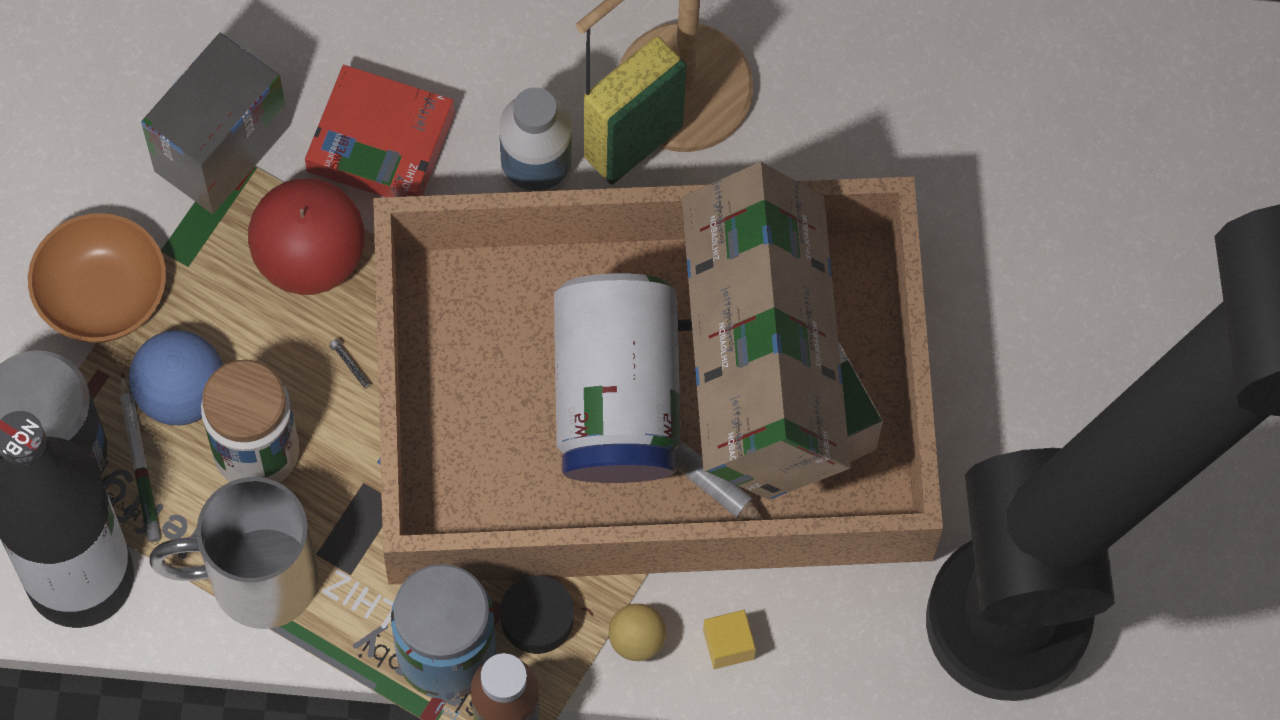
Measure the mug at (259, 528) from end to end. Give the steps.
Actual size ≈ 9.4 cm
Edges: (216, 600), (285, 487)
Size in pixels = √((285 - 216)² + (600 - 487)²) = 132 px
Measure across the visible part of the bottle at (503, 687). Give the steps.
Actual size ≈ 4.4 cm
Edges: (471, 687), (537, 687)
Size in pixels = 537 - 471 = 66 px
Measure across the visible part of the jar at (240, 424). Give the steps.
Actual size ≈ 5.9 cm
Edges: (206, 432), (292, 414)
Size in pixels = √((292 - 206)² + (432 - 414)²) = 88 px
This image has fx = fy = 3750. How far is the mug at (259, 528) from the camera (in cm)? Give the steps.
Distance = focal length · actual size / size in pixels = 3750 · 9.4 / 132 = 267.0 cm
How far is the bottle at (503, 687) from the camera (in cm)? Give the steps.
Distance = focal length · actual size / size in pixels = 3750 · 4.4 / 66 = 250.0 cm
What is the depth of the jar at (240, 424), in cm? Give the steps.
Distance = focal length · actual size / size in pixels = 3750 · 5.9 / 88 = 251.4 cm
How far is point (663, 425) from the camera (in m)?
2.548
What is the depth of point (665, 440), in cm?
255.0
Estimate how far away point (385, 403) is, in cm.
257.6
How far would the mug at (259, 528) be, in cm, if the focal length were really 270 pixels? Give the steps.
Distance = focal length · actual size / size in pixels = 270 · 9.4 / 132 = 19.2 cm
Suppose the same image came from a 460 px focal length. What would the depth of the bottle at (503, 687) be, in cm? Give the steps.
Distance = focal length · actual size / size in pixels = 460 · 4.4 / 66 = 30.7 cm
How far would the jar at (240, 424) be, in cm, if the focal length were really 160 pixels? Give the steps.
Distance = focal length · actual size / size in pixels = 160 · 5.9 / 88 = 10.7 cm
